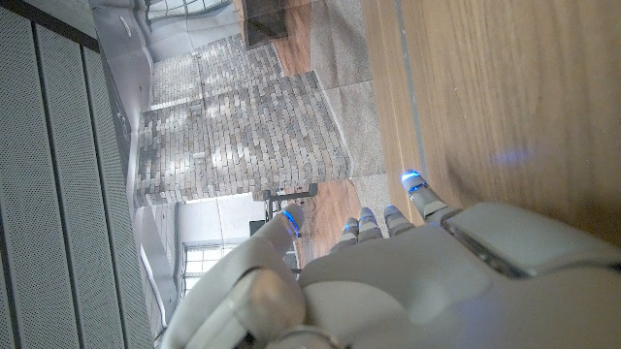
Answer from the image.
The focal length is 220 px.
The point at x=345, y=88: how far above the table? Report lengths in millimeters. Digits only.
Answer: 62
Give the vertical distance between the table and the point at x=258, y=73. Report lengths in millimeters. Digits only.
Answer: 290
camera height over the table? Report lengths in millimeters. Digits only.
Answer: 84
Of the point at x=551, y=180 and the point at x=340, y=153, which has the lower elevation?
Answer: point at x=551, y=180
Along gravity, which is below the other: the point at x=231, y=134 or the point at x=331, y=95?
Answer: point at x=331, y=95
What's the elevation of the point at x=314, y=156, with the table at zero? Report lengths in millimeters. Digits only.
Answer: 171
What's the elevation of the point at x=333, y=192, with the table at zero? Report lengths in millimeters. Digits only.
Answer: 134
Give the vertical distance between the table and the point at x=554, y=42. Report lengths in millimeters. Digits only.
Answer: 0
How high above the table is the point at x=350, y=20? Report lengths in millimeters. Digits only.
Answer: 25
